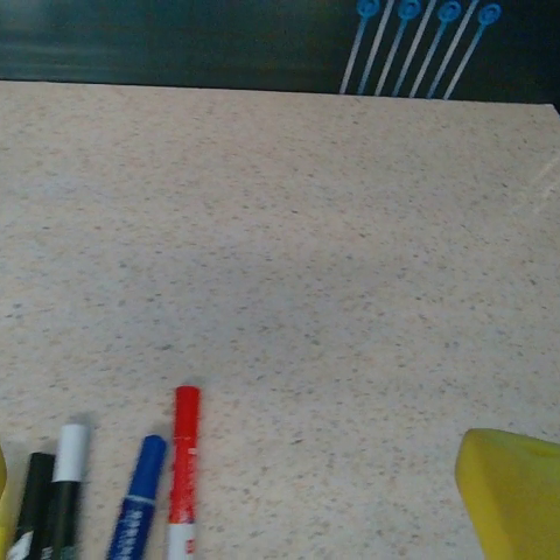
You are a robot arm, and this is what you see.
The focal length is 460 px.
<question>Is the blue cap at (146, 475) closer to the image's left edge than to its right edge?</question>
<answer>yes</answer>
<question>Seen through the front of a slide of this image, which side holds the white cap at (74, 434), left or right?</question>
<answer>left</answer>
